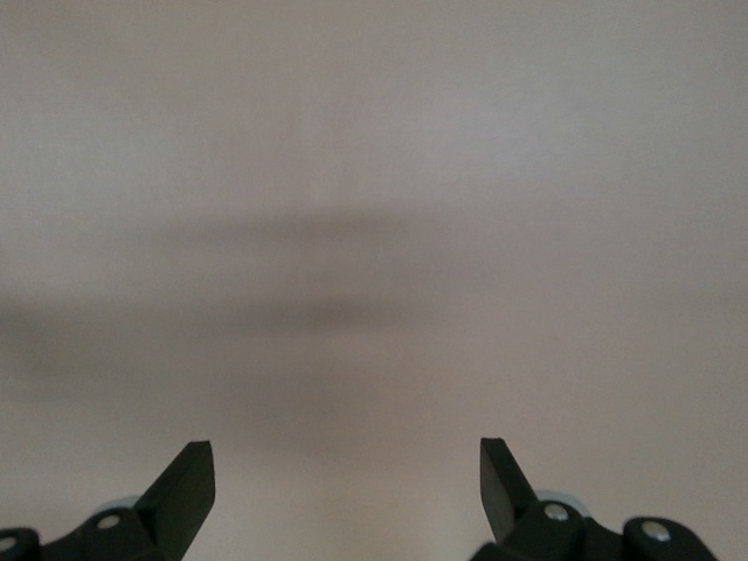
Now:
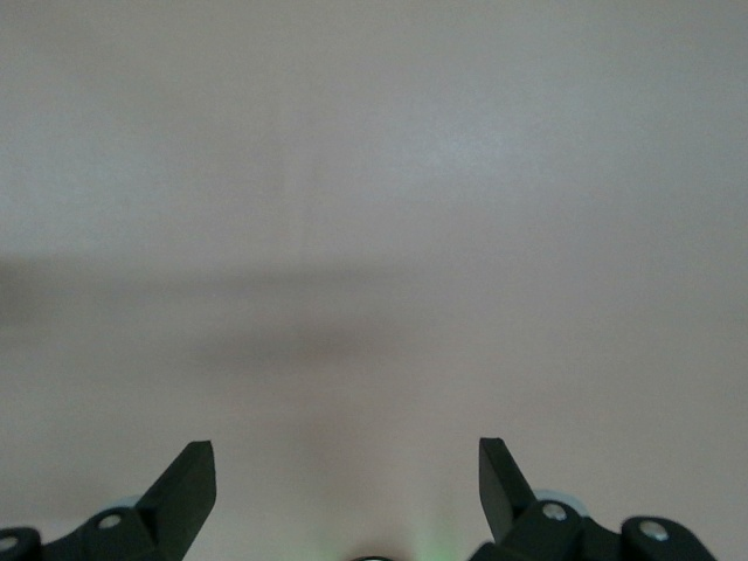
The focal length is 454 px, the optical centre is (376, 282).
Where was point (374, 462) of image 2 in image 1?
[400, 518]
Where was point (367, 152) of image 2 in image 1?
[404, 168]
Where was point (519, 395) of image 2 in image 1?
[573, 457]
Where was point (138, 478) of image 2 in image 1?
hidden
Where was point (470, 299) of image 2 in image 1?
[521, 346]
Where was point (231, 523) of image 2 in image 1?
out of view
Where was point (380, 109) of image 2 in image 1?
[422, 115]
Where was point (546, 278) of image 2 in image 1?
[616, 326]
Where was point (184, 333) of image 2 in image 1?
[188, 368]
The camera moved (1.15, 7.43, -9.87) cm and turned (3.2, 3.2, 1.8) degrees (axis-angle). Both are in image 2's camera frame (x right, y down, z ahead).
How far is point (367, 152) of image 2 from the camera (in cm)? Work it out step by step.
In image 1: (404, 168)
Lens distortion: small
Corrected for the turn = (404, 168) rotated by (-3.2, -3.2, -1.8) degrees = (375, 194)
Disparity in y = 194 − 152 = 42 px
Pixels from centre = 194 − 282 = -88 px
Depth = (focal length × move down − pixels from centre × move ahead) ÷ disparity = (454 × 7.43 − (-88) × (-9.87)) ÷ 42 = (3373.22 − 868.56) ÷ 42 = 2504.66 ÷ 42 = 59.6 cm
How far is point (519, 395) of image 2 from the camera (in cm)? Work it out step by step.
In image 1: (573, 457)
Lens distortion: small
Corrected for the turn = (573, 457) rotated by (-3.2, -3.2, -1.8) degrees = (553, 476)
Disparity in y = 476 − 395 = 81 px
Pixels from centre = 476 − 282 = 194 px
Depth = (focal length × move down − pixels from centre × move ahead) ÷ disparity = (454 × 7.43 − 194 × (-9.87)) ÷ 81 = (3373.22 − (-1914.78)) ÷ 81 = 5288 ÷ 81 = 65.3 cm
